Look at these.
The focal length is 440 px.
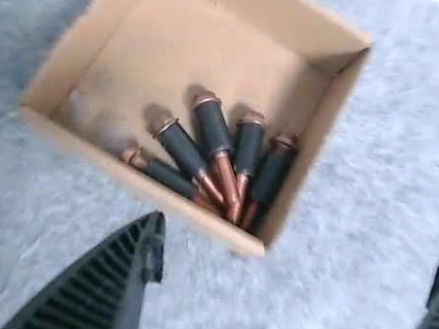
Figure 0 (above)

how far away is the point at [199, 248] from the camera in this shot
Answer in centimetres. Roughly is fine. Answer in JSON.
{"answer_cm": 27}
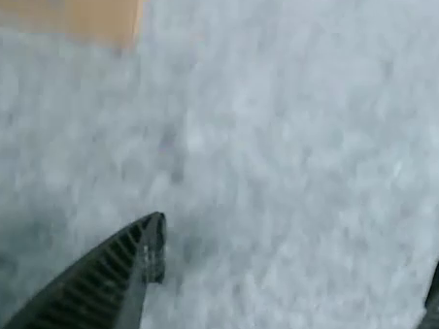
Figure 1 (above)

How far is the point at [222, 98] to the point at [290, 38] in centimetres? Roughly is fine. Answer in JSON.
{"answer_cm": 6}
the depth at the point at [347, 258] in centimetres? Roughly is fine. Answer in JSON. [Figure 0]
{"answer_cm": 29}
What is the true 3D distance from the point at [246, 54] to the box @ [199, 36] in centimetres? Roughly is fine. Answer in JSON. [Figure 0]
{"answer_cm": 3}
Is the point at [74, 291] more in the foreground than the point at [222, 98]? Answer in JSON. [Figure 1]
{"answer": true}
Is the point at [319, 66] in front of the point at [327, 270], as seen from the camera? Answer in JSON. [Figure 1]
{"answer": false}
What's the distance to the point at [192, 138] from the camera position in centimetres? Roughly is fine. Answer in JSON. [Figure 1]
{"answer_cm": 20}
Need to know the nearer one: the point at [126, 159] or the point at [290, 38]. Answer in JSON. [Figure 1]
{"answer": "point at [126, 159]"}
